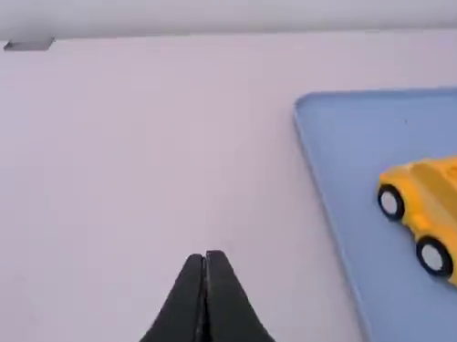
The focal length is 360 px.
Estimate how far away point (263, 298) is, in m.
0.25
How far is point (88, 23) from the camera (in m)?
0.54
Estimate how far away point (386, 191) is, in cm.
28.6
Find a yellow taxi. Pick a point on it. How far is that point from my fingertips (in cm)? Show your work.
Where the fingertips would meet: at (208, 272), depth: about 9.5 cm
Yellow taxi: at (450, 213), depth: about 24.2 cm
Forward = object depth - fingertip depth = 24.2 - 9.5 = 14.7 cm
Right of the fingertips: about 16.6 cm
Down from the fingertips: about 1.5 cm
Distance = sqrt(forward^2 + right^2 + down^2) = sqrt(14.7^2 + 16.6^2 + 1.5^2) = 22.2 cm
